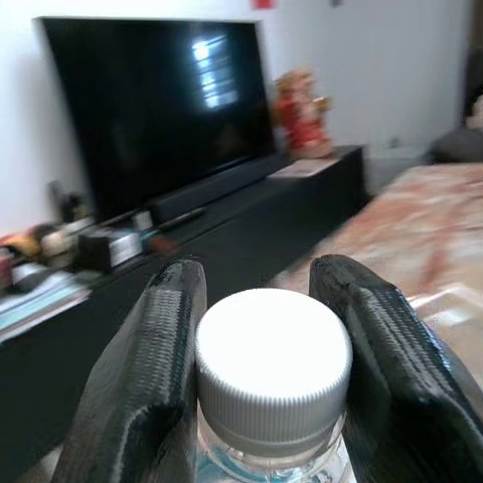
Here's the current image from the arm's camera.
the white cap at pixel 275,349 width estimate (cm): 2.5
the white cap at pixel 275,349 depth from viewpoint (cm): 7.0
